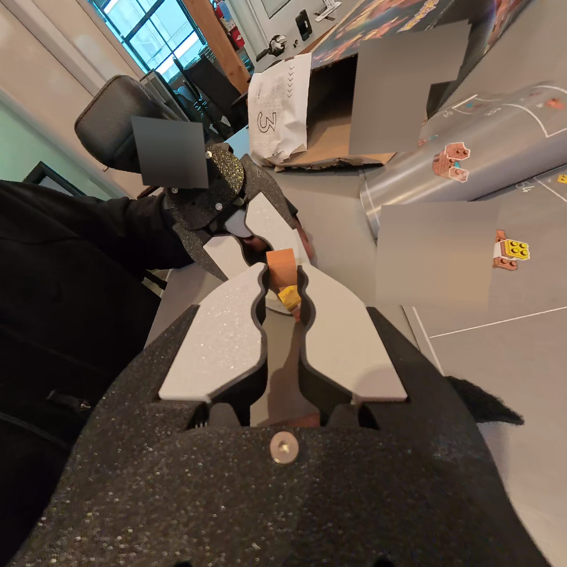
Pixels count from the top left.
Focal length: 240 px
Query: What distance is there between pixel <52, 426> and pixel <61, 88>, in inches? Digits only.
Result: 126.6
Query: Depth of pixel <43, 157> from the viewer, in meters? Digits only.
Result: 1.913
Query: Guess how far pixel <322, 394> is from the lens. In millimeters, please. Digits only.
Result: 71
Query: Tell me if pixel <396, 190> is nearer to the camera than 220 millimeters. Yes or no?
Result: Yes
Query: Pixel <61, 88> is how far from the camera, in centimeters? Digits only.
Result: 212.5
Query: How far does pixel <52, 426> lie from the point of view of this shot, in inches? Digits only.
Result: 8.2
